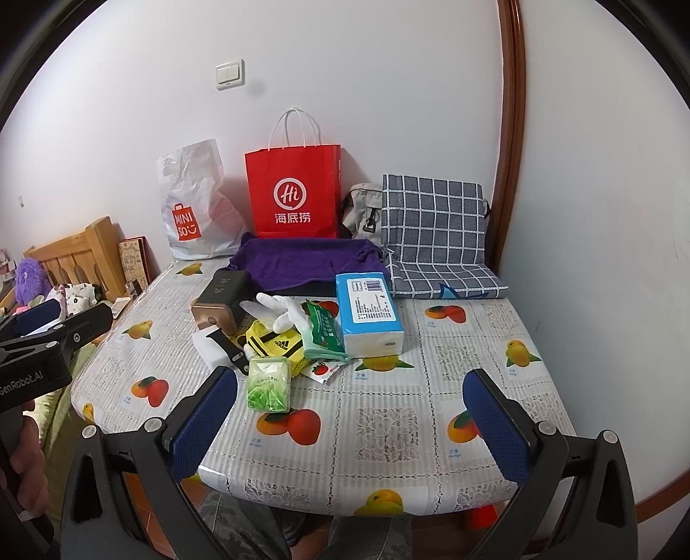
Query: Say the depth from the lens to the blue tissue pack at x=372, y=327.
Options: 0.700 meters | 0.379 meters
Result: 0.379 meters
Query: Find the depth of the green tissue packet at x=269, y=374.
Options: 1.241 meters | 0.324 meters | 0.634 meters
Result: 0.324 meters
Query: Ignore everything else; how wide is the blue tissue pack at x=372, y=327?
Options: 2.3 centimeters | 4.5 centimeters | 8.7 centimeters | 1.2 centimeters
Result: 8.7 centimeters
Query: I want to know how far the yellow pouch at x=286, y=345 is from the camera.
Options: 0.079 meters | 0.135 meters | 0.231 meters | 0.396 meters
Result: 0.396 meters
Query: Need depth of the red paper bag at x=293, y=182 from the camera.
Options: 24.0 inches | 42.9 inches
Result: 24.0 inches
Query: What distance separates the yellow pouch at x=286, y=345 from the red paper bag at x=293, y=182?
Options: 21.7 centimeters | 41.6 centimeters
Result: 41.6 centimeters
